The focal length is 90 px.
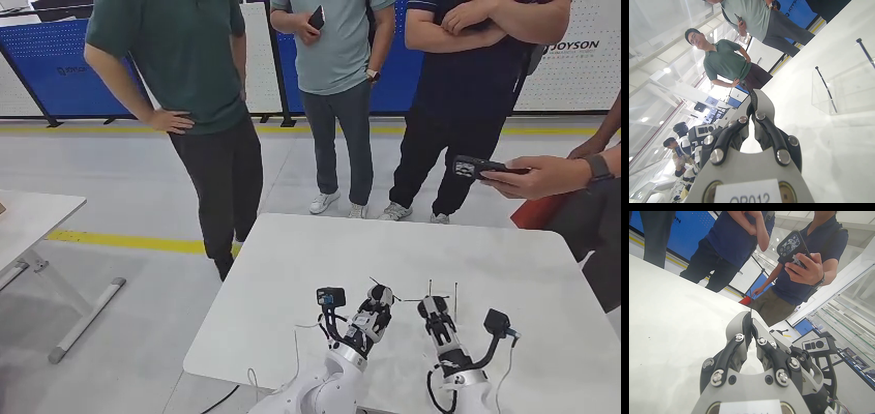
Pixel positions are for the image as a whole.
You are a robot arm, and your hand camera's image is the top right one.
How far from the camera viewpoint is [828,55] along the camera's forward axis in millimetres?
237

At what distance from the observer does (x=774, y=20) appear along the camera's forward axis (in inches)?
33.01

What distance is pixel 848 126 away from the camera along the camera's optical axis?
0.133m

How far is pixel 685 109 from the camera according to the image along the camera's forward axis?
413.0cm

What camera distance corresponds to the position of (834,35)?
25.2 centimetres

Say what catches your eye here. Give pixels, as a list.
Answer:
- clear box (840, 90)

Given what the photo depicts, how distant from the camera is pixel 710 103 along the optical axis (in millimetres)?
3461

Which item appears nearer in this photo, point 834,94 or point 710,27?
point 834,94

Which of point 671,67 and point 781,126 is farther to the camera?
point 671,67

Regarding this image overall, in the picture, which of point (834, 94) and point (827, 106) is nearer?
point (827, 106)

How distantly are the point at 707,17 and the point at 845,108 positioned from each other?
16.823 feet

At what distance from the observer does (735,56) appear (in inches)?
40.26

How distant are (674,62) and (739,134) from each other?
4.200 meters

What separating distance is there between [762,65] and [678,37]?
10.206 ft

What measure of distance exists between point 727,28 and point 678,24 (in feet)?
6.795

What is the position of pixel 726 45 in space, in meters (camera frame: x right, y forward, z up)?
(-0.317, 0.998, 0.600)

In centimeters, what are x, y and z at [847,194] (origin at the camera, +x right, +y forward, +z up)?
(11.3, 10.0, -11.9)

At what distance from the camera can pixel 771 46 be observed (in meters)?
1.089
